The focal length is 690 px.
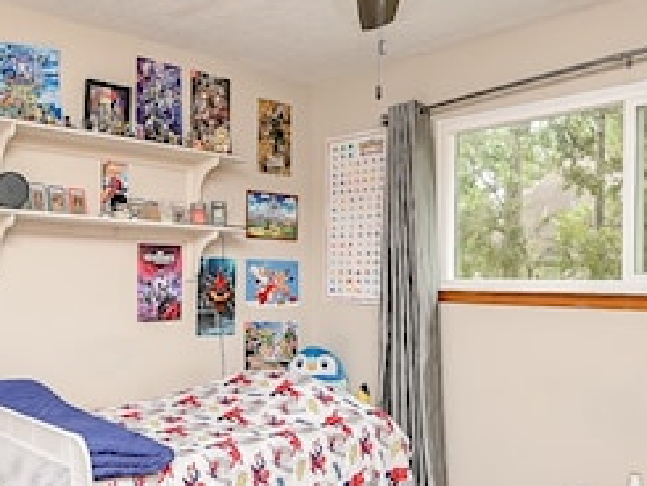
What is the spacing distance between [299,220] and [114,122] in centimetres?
134

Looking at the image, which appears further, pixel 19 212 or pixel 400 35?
pixel 400 35

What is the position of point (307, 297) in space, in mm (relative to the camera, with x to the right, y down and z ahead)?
(-131, 325, 4092)

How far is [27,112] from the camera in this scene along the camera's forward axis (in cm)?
280

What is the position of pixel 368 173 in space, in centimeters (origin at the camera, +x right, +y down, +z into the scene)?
(20, -37, 389)

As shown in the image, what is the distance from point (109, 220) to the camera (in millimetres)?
2959

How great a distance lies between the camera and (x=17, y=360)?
278cm

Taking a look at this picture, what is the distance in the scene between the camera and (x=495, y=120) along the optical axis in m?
3.51

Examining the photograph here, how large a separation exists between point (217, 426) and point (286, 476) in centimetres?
34

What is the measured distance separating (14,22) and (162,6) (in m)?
0.63

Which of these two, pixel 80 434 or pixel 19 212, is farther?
pixel 19 212

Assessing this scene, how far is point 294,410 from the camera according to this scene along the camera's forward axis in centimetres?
300

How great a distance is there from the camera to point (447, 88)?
3.65 meters

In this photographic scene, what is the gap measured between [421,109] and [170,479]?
2.22 metres

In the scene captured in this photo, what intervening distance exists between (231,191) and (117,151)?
2.44 ft

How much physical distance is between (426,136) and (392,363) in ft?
3.73

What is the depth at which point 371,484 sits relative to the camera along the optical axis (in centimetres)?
302

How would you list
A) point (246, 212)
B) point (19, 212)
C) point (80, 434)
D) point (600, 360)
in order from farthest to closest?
1. point (246, 212)
2. point (600, 360)
3. point (19, 212)
4. point (80, 434)

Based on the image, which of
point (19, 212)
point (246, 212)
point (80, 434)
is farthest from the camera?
point (246, 212)

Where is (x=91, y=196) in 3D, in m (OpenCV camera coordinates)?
(-1.09, -0.21, 3.08)

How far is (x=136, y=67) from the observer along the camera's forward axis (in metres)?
3.26

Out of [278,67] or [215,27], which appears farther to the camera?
[278,67]

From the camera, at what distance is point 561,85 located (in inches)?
131
